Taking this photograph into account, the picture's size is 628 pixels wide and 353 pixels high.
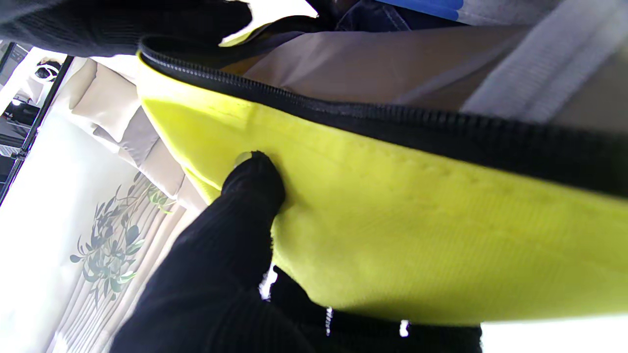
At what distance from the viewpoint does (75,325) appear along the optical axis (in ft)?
2.221

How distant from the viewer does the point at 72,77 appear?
83.8 cm

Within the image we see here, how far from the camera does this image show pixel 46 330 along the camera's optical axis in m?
0.699

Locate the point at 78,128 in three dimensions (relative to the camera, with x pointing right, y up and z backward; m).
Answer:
(-0.677, 0.164, -0.812)

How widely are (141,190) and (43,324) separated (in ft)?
1.467

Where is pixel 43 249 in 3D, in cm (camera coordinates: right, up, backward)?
(-73.5, -19.5, -75.6)

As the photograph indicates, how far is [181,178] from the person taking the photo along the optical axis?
67.2cm

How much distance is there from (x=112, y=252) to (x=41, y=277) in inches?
10.14

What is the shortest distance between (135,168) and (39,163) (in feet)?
1.145

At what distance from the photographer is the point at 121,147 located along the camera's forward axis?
78.1 centimetres

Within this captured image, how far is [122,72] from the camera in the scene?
806 mm

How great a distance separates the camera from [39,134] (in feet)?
2.710

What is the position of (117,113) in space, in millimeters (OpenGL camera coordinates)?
(-550, 207, -802)

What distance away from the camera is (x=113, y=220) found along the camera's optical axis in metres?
0.717

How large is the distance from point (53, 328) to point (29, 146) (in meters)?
0.553

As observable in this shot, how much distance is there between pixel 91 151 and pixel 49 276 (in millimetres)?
366

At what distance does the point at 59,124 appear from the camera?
823 mm

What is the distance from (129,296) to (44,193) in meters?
0.453
